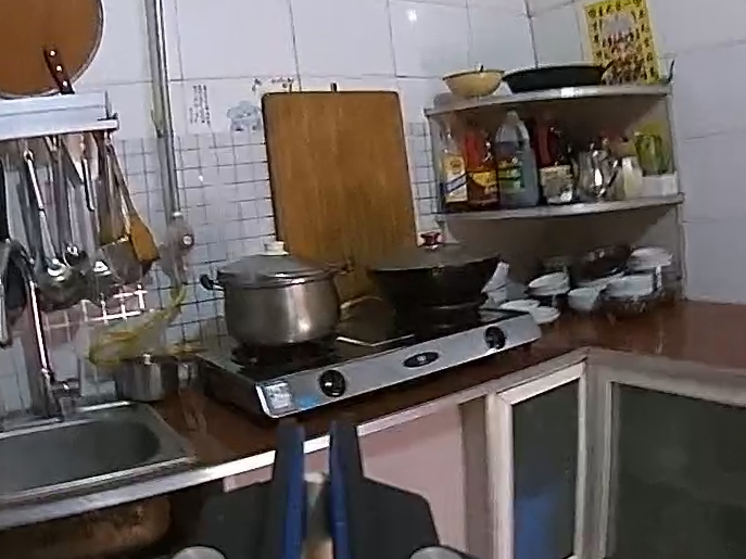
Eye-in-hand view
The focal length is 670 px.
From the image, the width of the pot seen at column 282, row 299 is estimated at 0.25 m.
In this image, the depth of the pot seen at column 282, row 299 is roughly 1.33 m.
